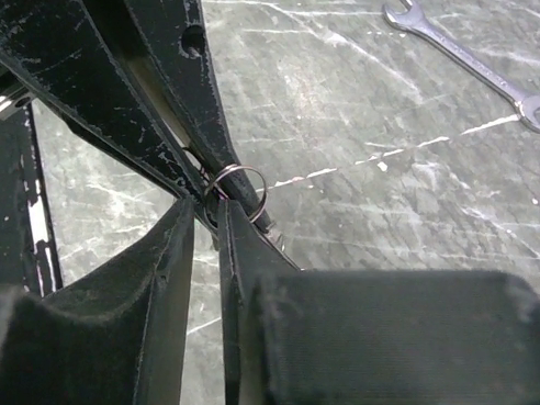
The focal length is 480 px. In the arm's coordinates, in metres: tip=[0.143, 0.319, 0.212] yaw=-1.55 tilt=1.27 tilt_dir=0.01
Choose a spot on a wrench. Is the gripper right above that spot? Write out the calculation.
Wrench: at (409, 21)
Spot straight below the gripper: (209, 290)
Gap right in the image: about 0.177 m
Gap up in the image: about 0.232 m
Image right, in the arm's axes = (cos(yaw), sin(yaw)) = (cos(-1.55), sin(-1.55)) = (0.021, -1.000)
Image up, in the arm's axes = (-sin(yaw), cos(yaw)) = (1.000, 0.021)
Move = gap right * image right + gap up * image up = 0.177 * (0.021, -1.000) + 0.232 * (1.000, 0.021) = (0.236, -0.172) m
Target = tip + move = (0.143, 0.319) + (0.236, -0.172) = (0.379, 0.147) m
Length of the move = sqrt(0.236^2 + (-0.172)^2) = 0.292 m
Lined up (within 0.02 m)? 0.292 >= 0.02, so no
